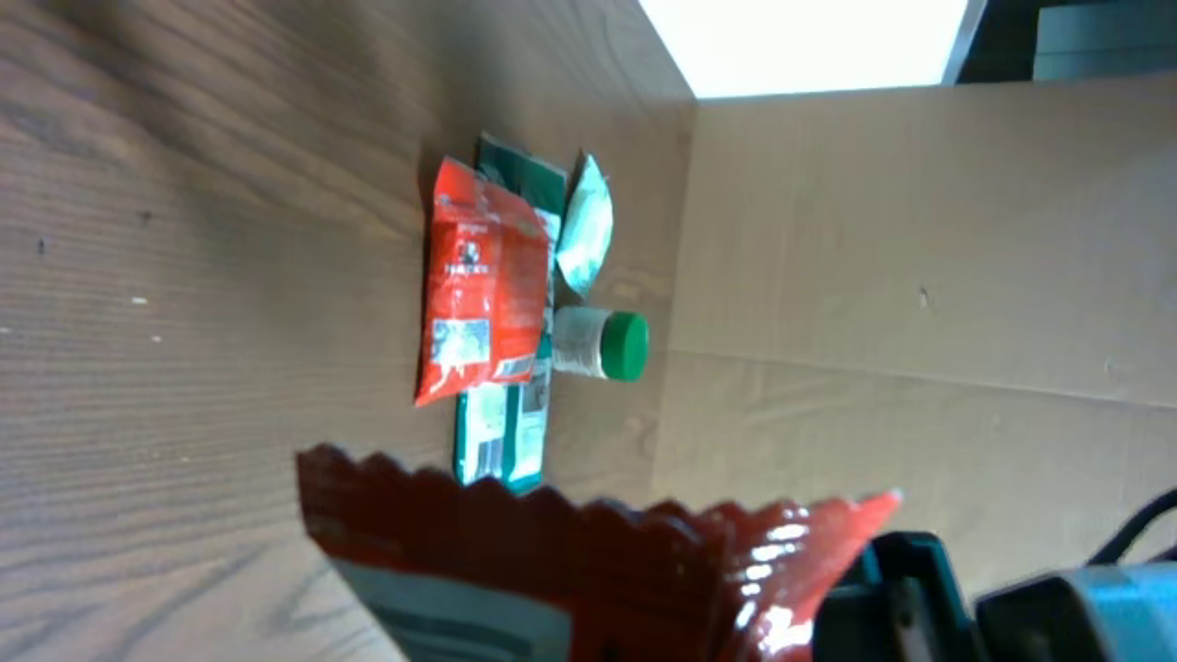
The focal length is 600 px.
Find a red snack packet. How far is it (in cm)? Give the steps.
Pixel: (488, 236)
Opposite edges: (477, 384), (494, 184)
Apparent size = √((494 − 477)² + (384 − 184)²) = 201 px
Physical size ≈ 14.6 cm
Depth = focal length × physical size / apparent size = 600 × 14.6 / 201 = 43.6 cm
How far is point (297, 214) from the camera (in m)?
0.313
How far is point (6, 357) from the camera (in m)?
0.211
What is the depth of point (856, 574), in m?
0.177
